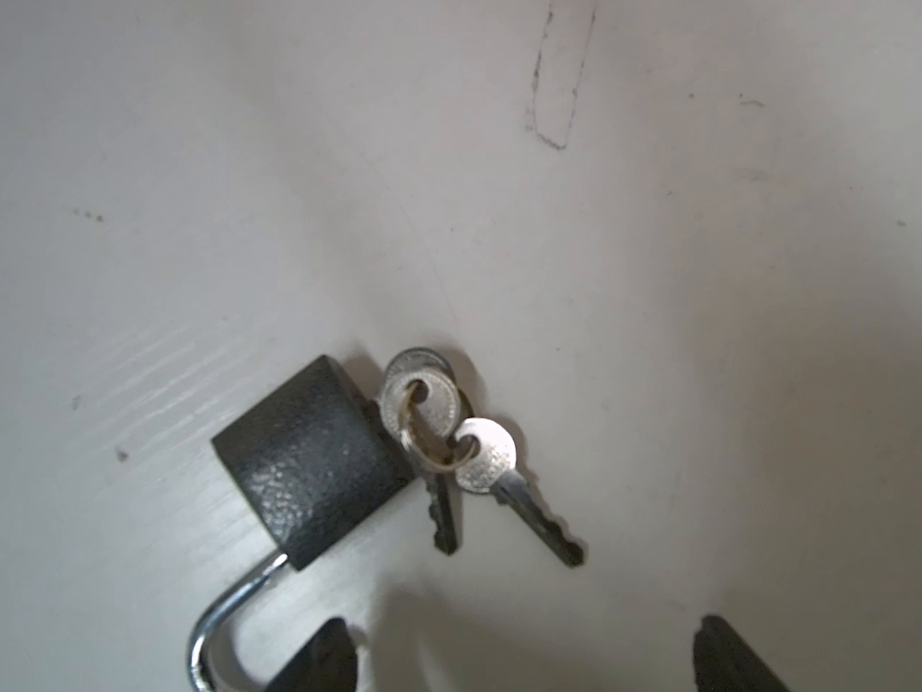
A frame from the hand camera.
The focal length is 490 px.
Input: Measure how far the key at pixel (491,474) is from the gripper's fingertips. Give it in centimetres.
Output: 3.3 cm.
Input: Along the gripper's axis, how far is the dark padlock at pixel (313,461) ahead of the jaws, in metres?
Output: 0.020 m.
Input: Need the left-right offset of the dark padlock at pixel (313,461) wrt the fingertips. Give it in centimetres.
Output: Left 4.2 cm.
